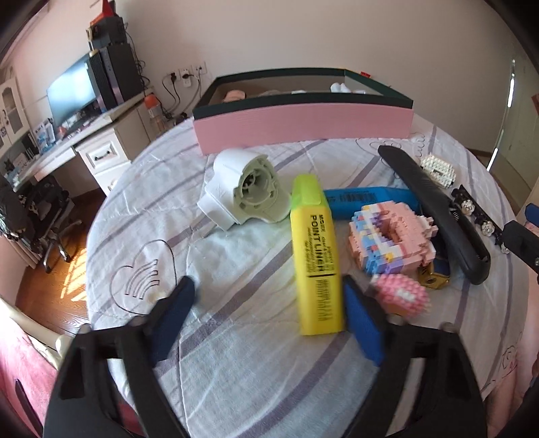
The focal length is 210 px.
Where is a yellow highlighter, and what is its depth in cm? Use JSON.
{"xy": [315, 255], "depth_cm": 10.4}
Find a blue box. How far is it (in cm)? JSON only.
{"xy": [367, 199], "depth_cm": 13.9}
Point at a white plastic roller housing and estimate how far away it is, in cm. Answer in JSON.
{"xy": [243, 192], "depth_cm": 13.9}
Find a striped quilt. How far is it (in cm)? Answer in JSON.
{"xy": [235, 370], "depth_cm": 8.5}
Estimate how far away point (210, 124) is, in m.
0.206
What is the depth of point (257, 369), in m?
0.084
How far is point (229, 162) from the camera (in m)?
0.127
